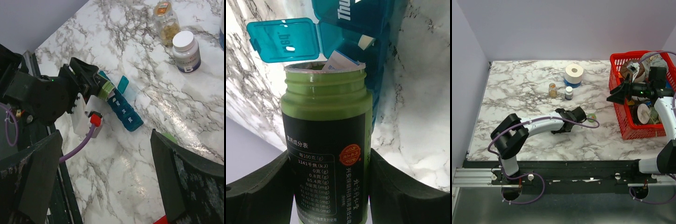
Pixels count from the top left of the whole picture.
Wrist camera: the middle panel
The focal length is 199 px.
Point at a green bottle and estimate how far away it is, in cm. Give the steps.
Pixel: (327, 167)
Endpoints: (288, 151), (370, 151)
Span in the image = 370 - 288 = 82 px
Physical span ~ 4.5 cm
Distance = focal length * physical span / span in the image = 199 * 4.5 / 82 = 10.9 cm
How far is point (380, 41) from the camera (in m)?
0.11
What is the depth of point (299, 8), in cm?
13.7
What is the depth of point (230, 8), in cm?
18.0
